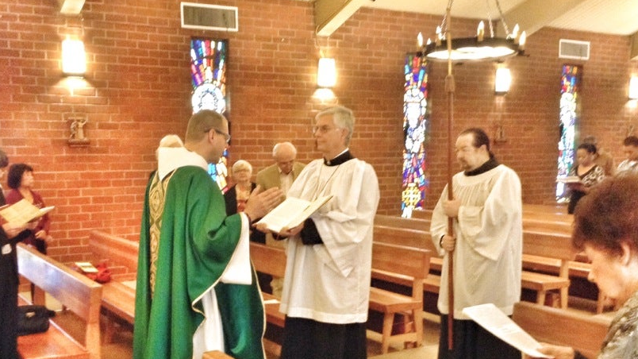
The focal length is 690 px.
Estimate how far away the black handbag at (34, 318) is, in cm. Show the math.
Edges: (17, 314), (55, 314)
True size ~ 24.3 cm
Size in pixels = 55 - 17 = 38 px
Distance = focal length * true size / size in pixels = 690 * 24.3 / 38 = 441.2 cm
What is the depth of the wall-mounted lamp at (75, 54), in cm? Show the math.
Edges: (73, 38), (73, 75)
True size ~ 38.2 cm
Size in pixels = 75 - 38 = 37 px
Distance = focal length * true size / size in pixels = 690 * 38.2 / 37 = 712.4 cm
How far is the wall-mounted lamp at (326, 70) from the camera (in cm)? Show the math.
Edges: (326, 57), (326, 87)
True size ~ 37.7 cm
Size in pixels = 87 - 57 = 30 px
Distance = focal length * true size / size in pixels = 690 * 37.7 / 30 = 867.1 cm
